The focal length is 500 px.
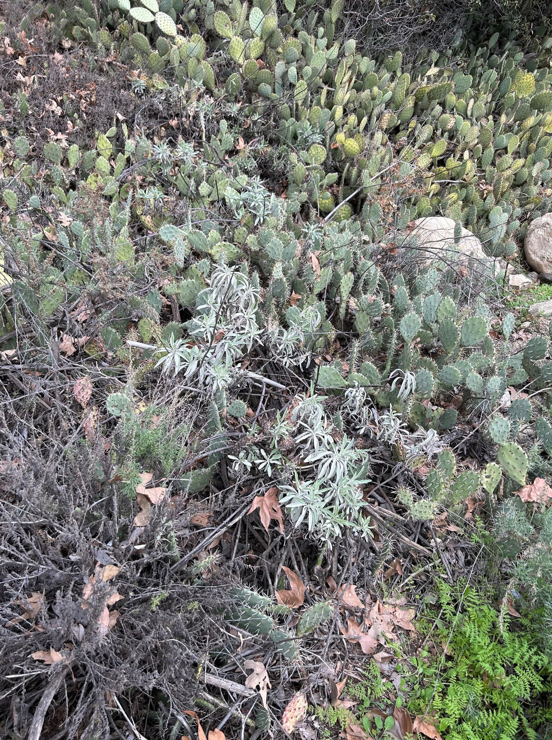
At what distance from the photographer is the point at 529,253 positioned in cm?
525

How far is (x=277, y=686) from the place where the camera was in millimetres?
1902

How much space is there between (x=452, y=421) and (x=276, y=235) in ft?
5.01

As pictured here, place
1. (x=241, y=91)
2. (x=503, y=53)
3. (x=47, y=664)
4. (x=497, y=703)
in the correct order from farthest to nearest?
(x=503, y=53) → (x=241, y=91) → (x=497, y=703) → (x=47, y=664)

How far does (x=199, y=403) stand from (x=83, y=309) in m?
0.87

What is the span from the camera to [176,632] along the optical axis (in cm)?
168

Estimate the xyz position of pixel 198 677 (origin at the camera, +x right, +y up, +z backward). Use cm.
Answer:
(-26, -103, -167)

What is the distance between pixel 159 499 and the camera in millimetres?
1850

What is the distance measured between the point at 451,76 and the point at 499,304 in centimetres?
415

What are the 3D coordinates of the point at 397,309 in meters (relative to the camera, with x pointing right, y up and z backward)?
(0.75, 0.37, -3.08)

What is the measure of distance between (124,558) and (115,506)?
0.60ft

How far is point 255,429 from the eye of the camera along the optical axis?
7.44 ft

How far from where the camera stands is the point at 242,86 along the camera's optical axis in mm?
4836

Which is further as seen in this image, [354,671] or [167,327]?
[167,327]

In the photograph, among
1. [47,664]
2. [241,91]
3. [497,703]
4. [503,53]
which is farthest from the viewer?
[503,53]

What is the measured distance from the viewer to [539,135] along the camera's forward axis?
5953 millimetres

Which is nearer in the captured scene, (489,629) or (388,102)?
(489,629)

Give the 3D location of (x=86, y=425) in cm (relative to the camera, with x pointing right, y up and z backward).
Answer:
(-77, -23, -203)

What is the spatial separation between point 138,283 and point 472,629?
242 centimetres

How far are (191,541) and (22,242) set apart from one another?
1.84 m

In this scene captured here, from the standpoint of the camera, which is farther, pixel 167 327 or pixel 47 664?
pixel 167 327

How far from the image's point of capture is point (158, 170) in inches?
155

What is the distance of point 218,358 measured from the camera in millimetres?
2301
